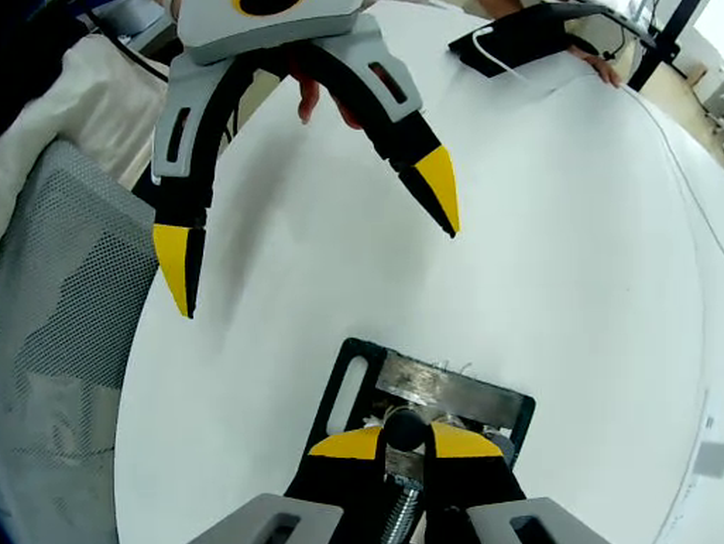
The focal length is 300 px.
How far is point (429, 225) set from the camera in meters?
0.212

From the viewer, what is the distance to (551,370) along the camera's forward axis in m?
0.172

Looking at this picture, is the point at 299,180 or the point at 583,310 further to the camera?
the point at 299,180

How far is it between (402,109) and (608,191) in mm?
236

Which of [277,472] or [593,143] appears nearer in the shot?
[277,472]

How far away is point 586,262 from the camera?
193 mm

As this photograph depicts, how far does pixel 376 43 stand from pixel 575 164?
22.8 centimetres

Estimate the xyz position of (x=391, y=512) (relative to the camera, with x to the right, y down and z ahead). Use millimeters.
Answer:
(12, 132, 126)

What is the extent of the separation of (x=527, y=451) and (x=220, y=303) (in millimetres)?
246

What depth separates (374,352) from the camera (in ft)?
0.597

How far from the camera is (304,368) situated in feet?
0.620

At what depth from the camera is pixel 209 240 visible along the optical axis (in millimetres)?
225

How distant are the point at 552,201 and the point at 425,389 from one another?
0.191m

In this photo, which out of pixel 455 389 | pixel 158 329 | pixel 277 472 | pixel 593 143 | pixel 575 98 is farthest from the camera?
pixel 575 98

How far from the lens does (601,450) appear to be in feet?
0.478

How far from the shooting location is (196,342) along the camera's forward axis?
0.658ft

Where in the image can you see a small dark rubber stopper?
[405, 426]

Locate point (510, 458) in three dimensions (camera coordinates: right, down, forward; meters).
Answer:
(0.066, 0.086, 0.106)
